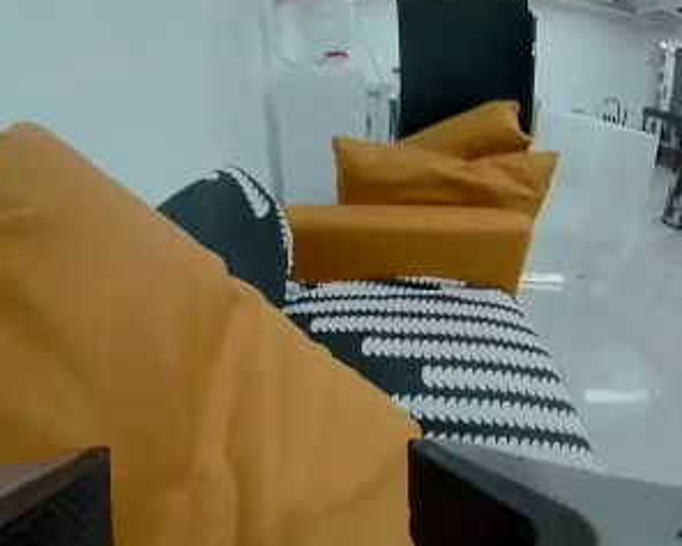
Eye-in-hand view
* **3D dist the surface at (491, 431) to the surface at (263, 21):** 1.21 m.
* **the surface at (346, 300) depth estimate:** 0.74 m.
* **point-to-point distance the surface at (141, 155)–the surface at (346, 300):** 0.48 m.
